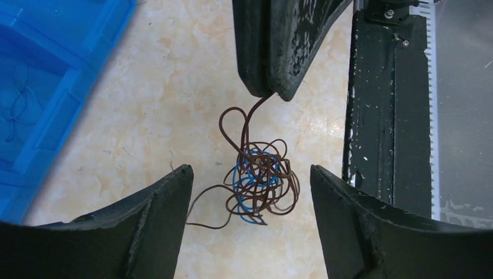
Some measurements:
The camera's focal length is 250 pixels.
Query: In a per-half count of items, which half's total, left or right, does the blue bin near column 60, row 34 not add to? Return JSON.
Result: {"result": "right"}
Query: Mirror this picture across its vertical midline: is the blue bin near column 60, row 34 now left or right of centre? Return JSON.
Result: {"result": "right"}
